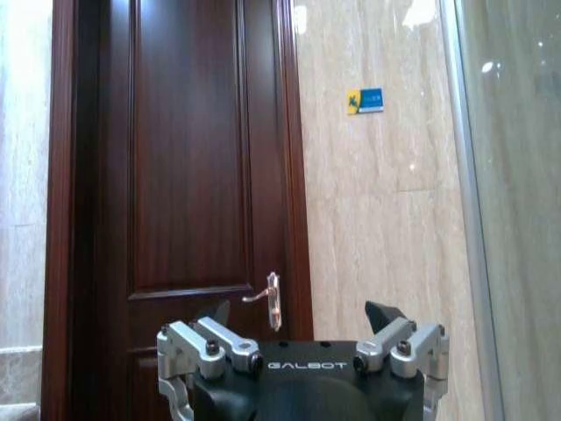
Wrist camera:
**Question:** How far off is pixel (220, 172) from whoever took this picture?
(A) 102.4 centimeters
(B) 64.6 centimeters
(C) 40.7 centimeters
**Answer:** (A)

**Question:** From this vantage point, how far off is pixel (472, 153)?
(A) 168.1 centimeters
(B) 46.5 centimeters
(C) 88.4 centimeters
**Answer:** (C)

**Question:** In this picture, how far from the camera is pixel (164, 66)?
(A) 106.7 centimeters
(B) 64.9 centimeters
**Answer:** (A)

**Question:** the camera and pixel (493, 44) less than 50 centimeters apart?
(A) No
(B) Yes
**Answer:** (A)

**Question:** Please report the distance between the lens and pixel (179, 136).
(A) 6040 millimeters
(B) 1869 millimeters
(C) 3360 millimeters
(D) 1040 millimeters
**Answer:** (D)

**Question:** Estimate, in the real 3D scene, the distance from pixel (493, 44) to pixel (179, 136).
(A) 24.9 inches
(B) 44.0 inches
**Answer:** (B)

